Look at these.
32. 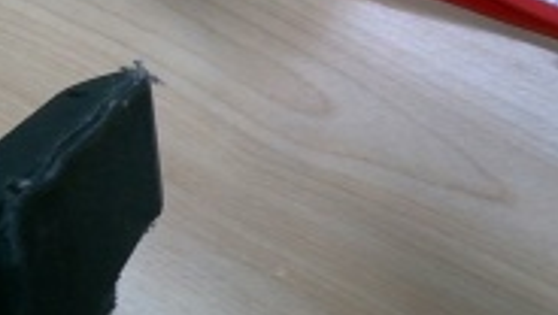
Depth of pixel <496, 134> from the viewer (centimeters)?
15.7 cm.
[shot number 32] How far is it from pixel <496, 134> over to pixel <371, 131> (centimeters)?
3.1 cm.
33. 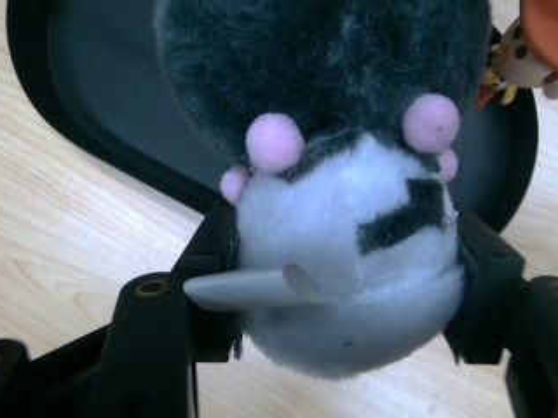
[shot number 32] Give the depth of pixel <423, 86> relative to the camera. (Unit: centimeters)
16.3 cm.
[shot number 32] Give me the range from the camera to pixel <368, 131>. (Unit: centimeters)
16.3 cm.
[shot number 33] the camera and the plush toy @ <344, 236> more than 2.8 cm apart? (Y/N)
Y.
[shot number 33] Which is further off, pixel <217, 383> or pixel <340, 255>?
Pixel <217, 383>.
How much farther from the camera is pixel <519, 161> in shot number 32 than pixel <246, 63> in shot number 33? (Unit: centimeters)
9.1 cm.
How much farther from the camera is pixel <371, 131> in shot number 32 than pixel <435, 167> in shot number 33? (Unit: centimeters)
9.6 cm.
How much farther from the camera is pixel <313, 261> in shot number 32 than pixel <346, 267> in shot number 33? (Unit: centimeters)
9.8 cm.
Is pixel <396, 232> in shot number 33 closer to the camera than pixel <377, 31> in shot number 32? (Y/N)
Y.
